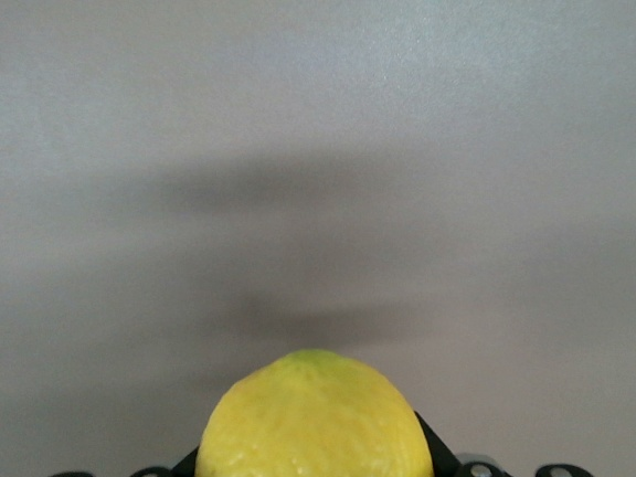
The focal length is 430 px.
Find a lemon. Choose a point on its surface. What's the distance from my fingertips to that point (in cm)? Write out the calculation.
Where the fingertips would meet: pixel (328, 422), depth ≈ 16.4 cm
Lemon: pixel (313, 446), depth ≈ 9.7 cm
Forward = object depth − fingertip depth = 9.7 − 16.4 = -6.7 cm
Right of the fingertips ≈ 0.1 cm
Down from the fingertips ≈ -1.9 cm
Distance = √(forward² + right² + down²) = √((-6.7)² + 0.1² + (-1.9)²) = 7.0 cm
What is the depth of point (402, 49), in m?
0.217
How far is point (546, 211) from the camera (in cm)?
24.6
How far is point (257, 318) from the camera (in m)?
0.273
